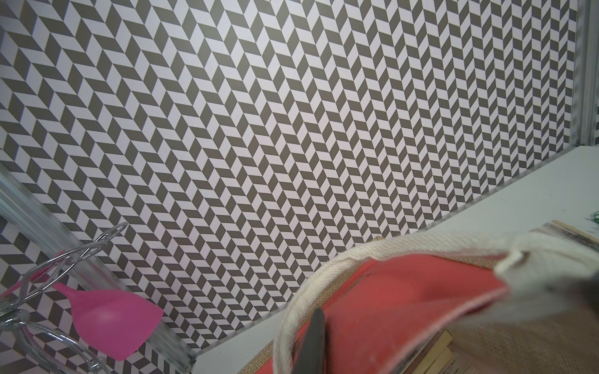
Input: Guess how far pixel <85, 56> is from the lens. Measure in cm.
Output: In camera coordinates, pixel <85, 56> has a depth of 32.0 cm.
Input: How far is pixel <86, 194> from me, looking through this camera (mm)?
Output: The camera sees pixel <86, 194> at a depth of 374 mm.
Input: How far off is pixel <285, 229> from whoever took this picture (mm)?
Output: Relative to the camera, pixel <285, 229> sits at a depth of 475 mm.
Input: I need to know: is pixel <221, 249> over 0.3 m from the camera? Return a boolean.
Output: true
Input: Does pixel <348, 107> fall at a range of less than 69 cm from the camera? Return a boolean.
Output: true
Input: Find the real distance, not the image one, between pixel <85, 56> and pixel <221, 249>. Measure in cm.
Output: The estimated distance from pixel <221, 249> to pixel <85, 56> is 36.7 cm.
